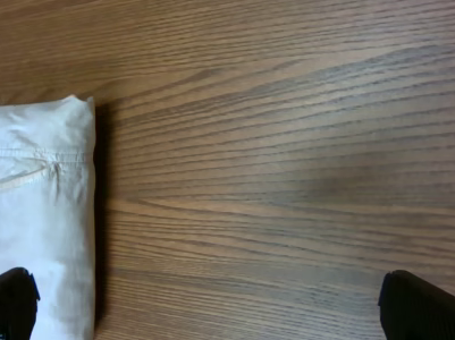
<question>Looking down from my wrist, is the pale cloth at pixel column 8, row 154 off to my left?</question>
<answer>Yes.</answer>
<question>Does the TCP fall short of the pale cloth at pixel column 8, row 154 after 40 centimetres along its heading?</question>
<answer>No.</answer>
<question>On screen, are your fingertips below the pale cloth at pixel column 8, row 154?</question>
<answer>Yes.</answer>
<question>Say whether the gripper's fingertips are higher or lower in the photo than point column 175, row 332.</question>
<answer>Higher.</answer>
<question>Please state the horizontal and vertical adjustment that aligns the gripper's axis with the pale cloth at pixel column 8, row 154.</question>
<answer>Left by 18.7 centimetres, down by 7.0 centimetres.</answer>
